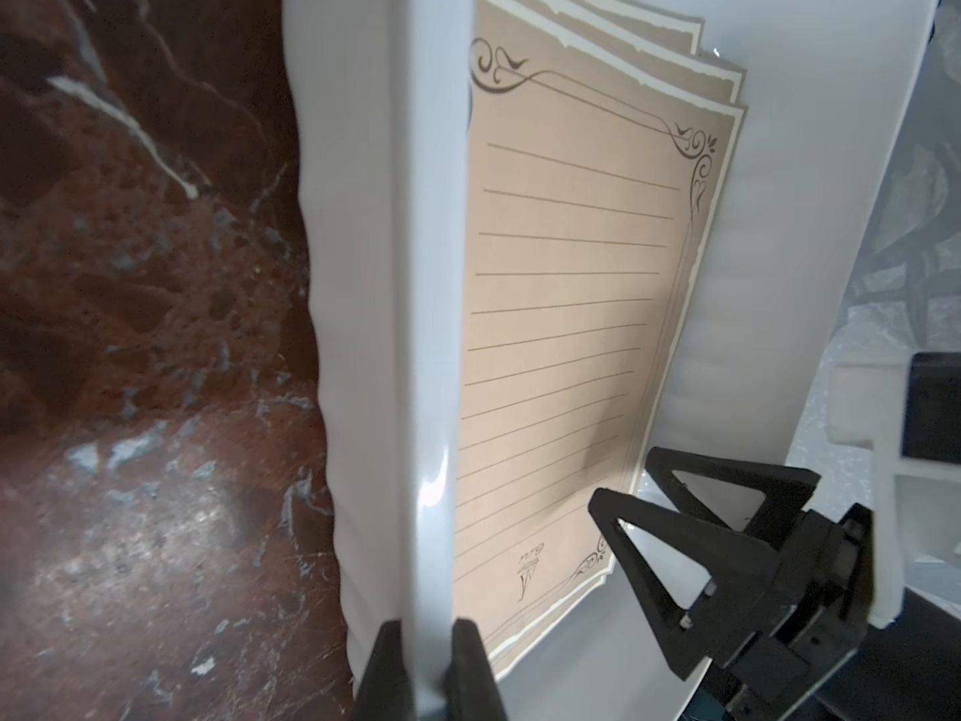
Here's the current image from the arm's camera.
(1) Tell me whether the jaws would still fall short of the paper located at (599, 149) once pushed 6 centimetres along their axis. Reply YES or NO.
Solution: YES.
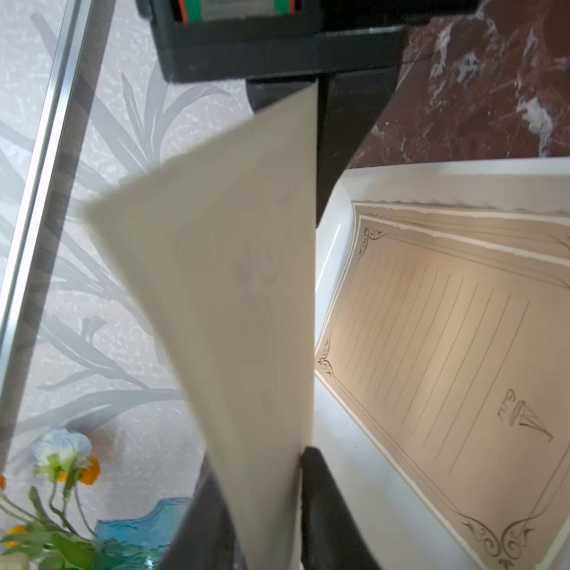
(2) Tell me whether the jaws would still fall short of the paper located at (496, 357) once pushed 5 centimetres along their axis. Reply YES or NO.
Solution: YES.
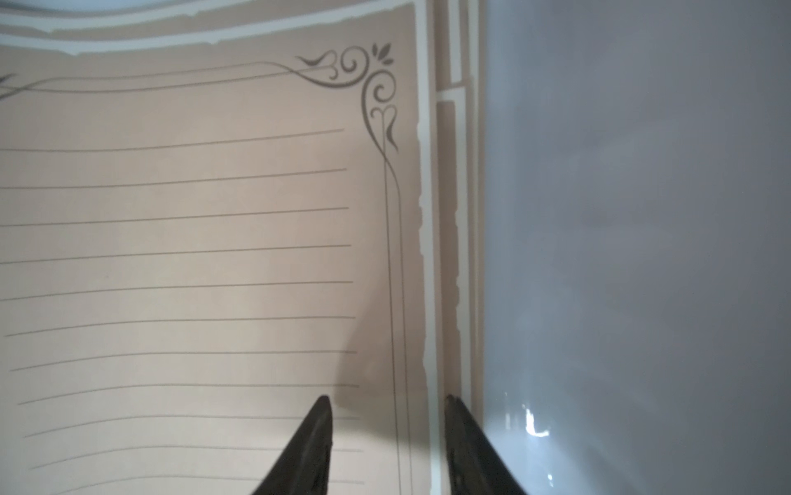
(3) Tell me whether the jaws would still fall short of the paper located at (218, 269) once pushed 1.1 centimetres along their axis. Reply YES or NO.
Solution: YES.
